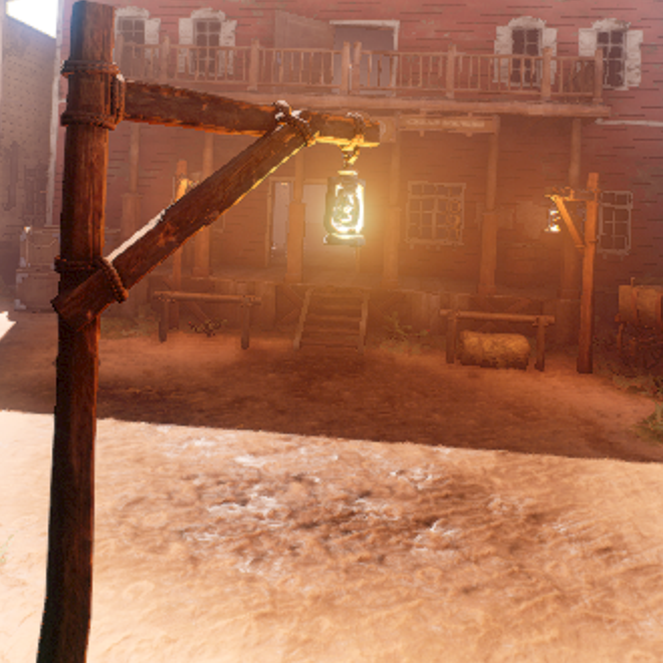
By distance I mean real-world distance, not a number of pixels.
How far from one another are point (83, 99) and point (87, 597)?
2.17 metres

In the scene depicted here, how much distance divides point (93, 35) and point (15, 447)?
538 cm

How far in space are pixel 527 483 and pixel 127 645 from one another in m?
3.96

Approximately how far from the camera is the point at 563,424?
27.6ft

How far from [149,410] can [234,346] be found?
3.76 m

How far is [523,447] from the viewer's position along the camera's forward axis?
7590 mm

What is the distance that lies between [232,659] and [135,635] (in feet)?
2.08

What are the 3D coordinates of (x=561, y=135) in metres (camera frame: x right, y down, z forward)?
(5.56, -4.76, 14.75)

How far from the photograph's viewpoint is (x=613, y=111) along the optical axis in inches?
579

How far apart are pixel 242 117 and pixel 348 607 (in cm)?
323

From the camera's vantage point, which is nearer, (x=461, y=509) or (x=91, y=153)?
(x=91, y=153)

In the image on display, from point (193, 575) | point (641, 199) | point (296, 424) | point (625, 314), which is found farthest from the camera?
point (641, 199)

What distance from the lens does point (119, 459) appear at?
264 inches

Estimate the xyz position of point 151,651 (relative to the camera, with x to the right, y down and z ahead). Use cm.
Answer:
(-101, 175, 409)

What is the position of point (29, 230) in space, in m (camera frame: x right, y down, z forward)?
(-6.61, -2.32, 14.06)

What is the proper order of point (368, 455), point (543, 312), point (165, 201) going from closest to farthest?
1. point (368, 455)
2. point (543, 312)
3. point (165, 201)

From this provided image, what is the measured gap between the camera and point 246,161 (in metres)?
2.97

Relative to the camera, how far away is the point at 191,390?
9.12 meters

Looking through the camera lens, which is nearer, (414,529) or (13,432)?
(414,529)

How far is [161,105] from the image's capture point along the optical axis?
283 cm

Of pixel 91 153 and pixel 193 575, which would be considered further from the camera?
pixel 193 575

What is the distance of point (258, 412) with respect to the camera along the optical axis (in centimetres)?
834

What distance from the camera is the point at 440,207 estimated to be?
25.9m
